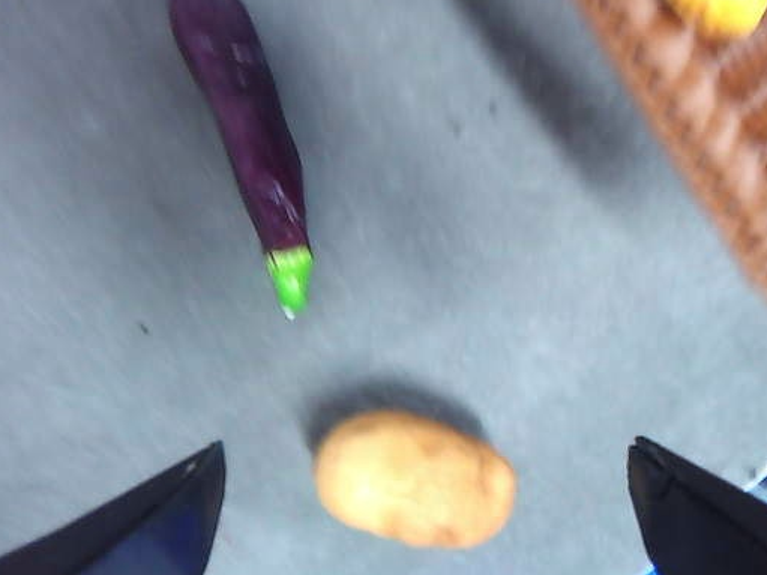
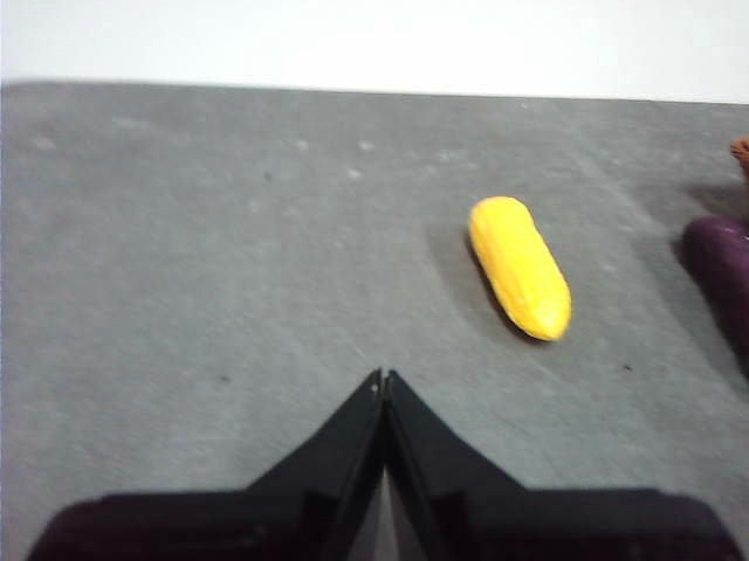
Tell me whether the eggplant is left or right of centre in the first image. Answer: left
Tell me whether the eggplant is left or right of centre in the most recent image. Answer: right
